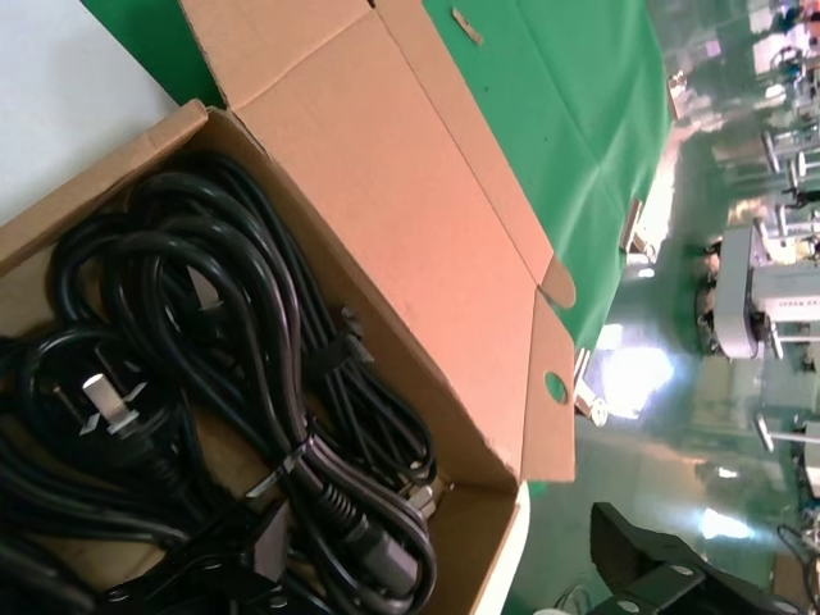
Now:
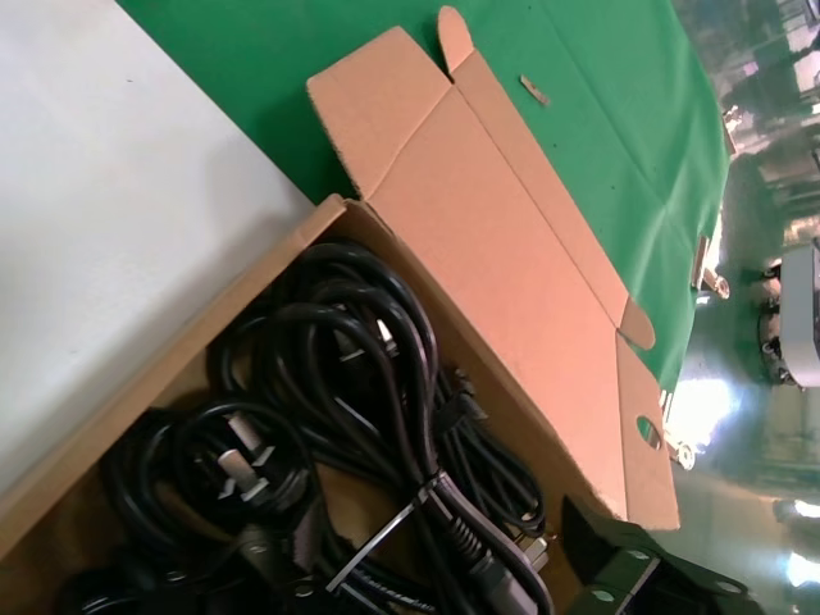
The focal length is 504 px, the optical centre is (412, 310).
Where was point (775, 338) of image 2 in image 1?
[710, 312]
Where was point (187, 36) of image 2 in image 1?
out of view
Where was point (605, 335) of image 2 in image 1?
[523, 290]
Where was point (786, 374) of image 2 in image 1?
[716, 346]
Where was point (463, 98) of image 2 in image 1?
[383, 24]
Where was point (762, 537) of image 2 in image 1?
[681, 494]
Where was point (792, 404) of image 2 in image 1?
[720, 373]
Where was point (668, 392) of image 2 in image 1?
[586, 351]
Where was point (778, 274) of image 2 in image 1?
[718, 251]
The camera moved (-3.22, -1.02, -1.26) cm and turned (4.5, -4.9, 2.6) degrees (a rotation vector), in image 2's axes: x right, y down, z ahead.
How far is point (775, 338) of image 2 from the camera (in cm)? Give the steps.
Same point in image 1: (710, 312)
Lens distortion: small
Without the rotation = (710, 312) rotated by (-4.5, 4.9, -2.6) degrees = (773, 338)
Shift in x = 773 - 775 = -2 px, too small to triangulate
Depth by eye ≈ 294.5 cm
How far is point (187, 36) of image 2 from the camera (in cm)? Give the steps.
Same point in image 1: out of view, so can't triangulate
Depth by eye ≈ 22.0 cm
